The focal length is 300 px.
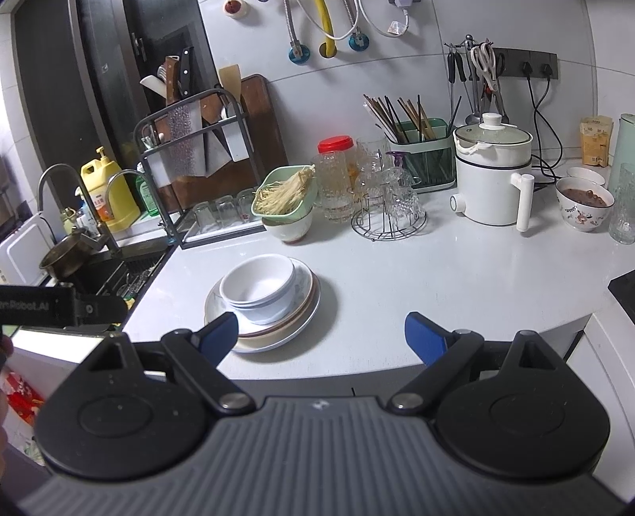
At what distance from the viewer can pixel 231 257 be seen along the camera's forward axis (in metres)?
0.665

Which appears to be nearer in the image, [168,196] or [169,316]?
[169,316]

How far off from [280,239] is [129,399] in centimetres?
59.3

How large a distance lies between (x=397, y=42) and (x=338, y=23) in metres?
0.160

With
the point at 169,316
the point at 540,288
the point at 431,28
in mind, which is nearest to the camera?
the point at 540,288

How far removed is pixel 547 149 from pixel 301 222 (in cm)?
82.4

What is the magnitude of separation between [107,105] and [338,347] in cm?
117.0

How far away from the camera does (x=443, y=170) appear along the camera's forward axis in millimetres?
691

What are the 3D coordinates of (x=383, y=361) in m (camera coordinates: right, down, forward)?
(0.080, 0.151, 0.353)

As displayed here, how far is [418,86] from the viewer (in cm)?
67.0

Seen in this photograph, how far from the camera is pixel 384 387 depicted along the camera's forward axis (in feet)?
1.148

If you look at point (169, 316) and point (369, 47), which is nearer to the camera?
point (169, 316)

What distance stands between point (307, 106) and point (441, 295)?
1.894 ft

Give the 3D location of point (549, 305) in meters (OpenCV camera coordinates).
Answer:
(0.344, 0.092, 0.338)

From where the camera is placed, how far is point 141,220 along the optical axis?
95.6cm

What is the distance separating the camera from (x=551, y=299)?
0.345 meters

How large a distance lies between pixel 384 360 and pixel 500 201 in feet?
1.263

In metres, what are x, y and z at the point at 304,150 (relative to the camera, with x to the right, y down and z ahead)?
(-0.047, -0.261, 0.780)

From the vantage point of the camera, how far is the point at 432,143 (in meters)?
0.643

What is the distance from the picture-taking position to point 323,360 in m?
0.377

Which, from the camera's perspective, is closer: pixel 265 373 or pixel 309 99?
pixel 265 373

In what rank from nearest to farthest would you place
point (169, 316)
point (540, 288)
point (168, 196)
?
point (540, 288) → point (169, 316) → point (168, 196)

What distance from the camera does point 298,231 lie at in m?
0.618
